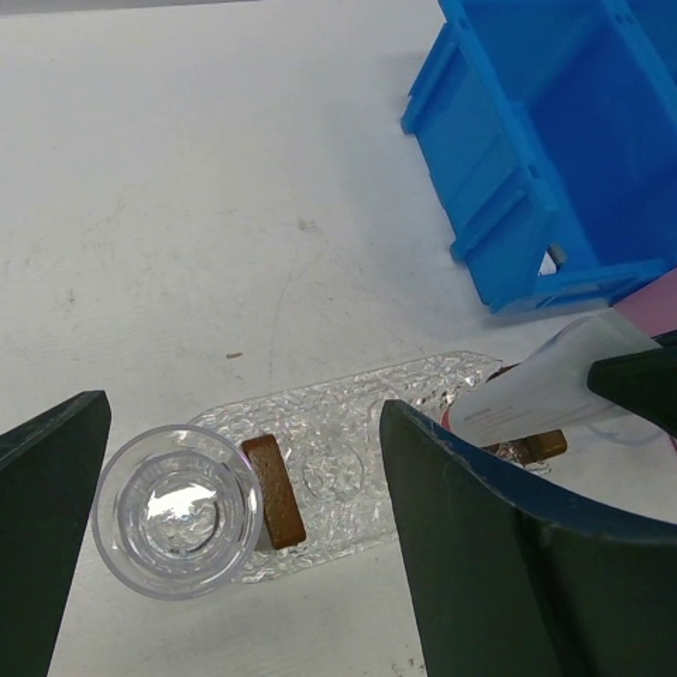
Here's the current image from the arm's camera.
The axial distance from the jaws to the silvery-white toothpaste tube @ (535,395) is 6.4cm.
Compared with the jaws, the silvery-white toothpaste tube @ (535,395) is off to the right.
